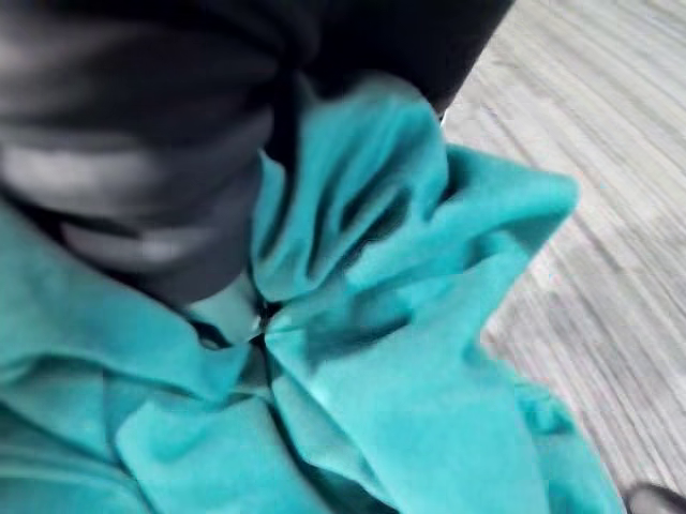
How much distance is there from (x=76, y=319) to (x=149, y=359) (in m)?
0.02

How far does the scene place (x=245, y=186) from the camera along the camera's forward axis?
2.70 inches

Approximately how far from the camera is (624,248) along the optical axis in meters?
0.50

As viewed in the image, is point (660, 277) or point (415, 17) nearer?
point (415, 17)

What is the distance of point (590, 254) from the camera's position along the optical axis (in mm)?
527

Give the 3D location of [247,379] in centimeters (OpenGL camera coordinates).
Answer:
(-2.2, -2.6, -8.4)

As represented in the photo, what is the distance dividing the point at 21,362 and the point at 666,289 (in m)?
0.64

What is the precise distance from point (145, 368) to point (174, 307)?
1.5cm

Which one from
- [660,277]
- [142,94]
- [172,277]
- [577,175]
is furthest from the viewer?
[577,175]

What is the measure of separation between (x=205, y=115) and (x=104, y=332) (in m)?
0.05

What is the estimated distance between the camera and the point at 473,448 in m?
0.07

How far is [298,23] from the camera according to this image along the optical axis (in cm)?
5.3

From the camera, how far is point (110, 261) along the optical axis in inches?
2.62

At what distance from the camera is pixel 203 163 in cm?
6.1

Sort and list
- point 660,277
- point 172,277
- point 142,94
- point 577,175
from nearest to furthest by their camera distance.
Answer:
point 142,94
point 172,277
point 660,277
point 577,175

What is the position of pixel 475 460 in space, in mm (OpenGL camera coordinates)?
(31, -40, -74)

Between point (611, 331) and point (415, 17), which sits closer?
point (415, 17)

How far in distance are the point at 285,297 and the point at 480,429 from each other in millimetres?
52

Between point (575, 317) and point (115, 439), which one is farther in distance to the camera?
point (575, 317)

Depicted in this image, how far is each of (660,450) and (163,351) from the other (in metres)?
0.57

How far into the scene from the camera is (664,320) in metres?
0.44

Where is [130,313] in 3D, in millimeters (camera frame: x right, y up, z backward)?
(-44, -8, -72)

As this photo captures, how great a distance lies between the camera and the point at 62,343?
0.07m
